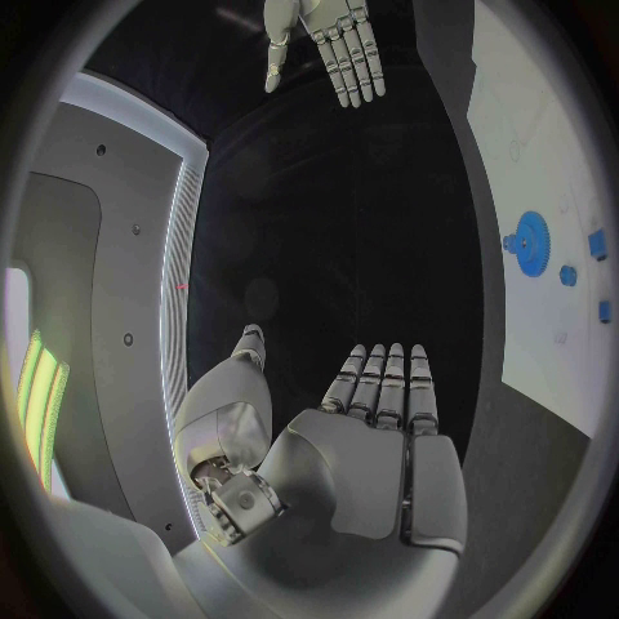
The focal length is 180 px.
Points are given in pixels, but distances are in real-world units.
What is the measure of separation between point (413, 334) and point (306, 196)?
64.3 centimetres

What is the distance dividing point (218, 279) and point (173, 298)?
509 millimetres

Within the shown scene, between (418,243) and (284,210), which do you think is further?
(284,210)

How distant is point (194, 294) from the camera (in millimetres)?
1187

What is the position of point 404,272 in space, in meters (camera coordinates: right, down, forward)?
(0.322, -0.107, 0.562)

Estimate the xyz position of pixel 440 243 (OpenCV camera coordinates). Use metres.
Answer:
(0.445, -0.188, 0.500)

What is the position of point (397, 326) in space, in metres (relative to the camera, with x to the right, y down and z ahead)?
(0.299, 0.045, 0.572)

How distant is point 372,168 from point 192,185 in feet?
5.397

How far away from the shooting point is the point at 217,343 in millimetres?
1028

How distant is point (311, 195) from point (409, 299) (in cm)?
54.3

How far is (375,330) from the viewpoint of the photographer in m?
0.608

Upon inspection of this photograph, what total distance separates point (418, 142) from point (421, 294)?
19.91 inches

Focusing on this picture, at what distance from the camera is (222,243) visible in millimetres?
1031

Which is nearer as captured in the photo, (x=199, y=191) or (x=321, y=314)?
(x=321, y=314)

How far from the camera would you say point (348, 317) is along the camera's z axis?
0.655 metres

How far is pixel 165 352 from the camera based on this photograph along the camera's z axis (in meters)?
1.050

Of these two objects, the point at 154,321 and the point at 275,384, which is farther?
the point at 154,321

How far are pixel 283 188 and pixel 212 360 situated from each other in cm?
95.4

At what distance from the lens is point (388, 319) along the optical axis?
58.8cm

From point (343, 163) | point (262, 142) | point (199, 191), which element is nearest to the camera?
point (343, 163)

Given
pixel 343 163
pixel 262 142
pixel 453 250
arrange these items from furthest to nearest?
pixel 262 142, pixel 343 163, pixel 453 250

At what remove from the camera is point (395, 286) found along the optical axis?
1.895 ft

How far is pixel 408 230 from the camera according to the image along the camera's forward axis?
55.3cm
